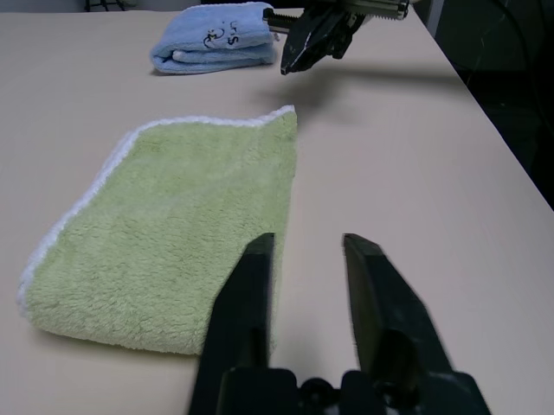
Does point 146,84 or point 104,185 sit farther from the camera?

point 146,84

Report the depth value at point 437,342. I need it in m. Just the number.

0.071

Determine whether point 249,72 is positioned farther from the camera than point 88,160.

Yes

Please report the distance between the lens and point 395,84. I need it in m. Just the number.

0.393

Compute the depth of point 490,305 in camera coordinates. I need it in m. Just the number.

0.193

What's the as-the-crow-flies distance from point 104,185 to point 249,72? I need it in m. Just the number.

0.266

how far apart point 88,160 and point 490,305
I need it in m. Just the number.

0.337

